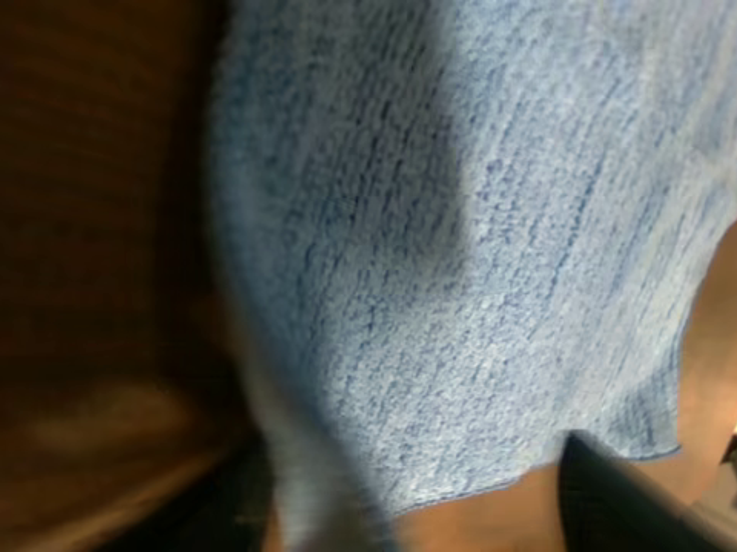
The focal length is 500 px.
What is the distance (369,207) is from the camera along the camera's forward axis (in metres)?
0.104

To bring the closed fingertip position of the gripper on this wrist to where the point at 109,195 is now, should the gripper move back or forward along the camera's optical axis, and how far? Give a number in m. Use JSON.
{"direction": "back", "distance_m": 0.023}

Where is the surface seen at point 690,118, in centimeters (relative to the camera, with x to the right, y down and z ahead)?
(13.2, -6.5, 19.3)

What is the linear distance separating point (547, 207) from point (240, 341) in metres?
0.099

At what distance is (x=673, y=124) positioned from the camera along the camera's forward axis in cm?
18.4

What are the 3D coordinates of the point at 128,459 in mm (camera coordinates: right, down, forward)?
(-41, 31, 88)

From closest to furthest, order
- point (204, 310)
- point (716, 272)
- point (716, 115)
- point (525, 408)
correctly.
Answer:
point (204, 310) → point (525, 408) → point (716, 115) → point (716, 272)

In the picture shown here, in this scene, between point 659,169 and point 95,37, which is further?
point 659,169

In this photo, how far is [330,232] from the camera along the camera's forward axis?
10.0 centimetres

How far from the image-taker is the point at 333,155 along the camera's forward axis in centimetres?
9.4

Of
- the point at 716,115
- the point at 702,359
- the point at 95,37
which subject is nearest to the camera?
the point at 95,37

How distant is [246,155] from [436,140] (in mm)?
45

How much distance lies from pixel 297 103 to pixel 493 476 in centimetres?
16.0

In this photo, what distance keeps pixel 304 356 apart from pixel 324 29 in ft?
0.205

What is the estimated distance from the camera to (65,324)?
0.243ft

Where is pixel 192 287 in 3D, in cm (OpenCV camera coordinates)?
(-2.9, 0.2, 8.5)

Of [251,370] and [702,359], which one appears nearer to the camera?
[251,370]

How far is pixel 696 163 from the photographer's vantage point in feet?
0.698

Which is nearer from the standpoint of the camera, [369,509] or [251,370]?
[251,370]

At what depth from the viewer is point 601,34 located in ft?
0.435

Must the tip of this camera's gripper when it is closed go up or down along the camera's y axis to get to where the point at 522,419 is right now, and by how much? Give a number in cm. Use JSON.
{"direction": "down", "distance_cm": 2.1}

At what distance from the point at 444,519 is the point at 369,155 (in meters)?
0.139

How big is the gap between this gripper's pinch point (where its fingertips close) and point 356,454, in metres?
0.037

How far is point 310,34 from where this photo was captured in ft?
0.272

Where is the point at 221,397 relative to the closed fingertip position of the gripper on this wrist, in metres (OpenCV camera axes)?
(-0.034, -0.011, 0.001)

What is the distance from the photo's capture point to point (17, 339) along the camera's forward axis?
7.1cm
